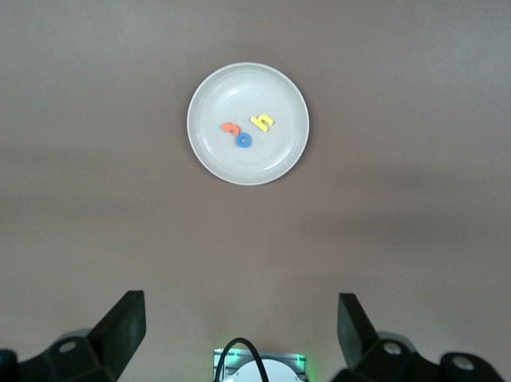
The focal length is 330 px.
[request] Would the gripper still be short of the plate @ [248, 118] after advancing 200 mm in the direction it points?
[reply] Yes
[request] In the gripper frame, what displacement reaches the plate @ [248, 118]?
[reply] Left by 15 mm, up by 119 mm, forward by 402 mm
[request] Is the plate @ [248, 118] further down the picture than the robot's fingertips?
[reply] No
